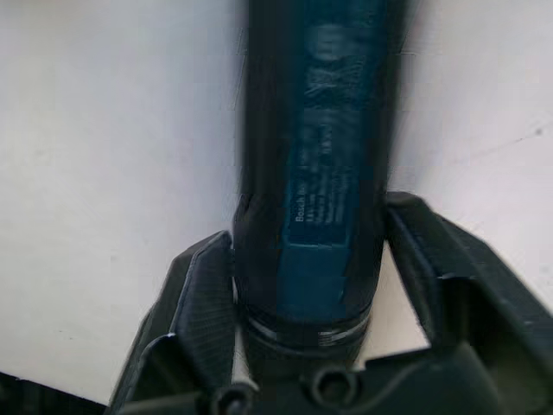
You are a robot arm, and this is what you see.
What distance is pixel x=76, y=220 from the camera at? 109mm
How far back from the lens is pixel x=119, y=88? 88mm
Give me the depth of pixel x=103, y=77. 87mm
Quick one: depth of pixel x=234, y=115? 81mm
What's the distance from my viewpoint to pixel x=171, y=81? 84mm
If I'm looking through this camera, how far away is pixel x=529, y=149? 85mm
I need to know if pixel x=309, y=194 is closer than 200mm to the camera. yes
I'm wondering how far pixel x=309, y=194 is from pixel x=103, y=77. 63mm
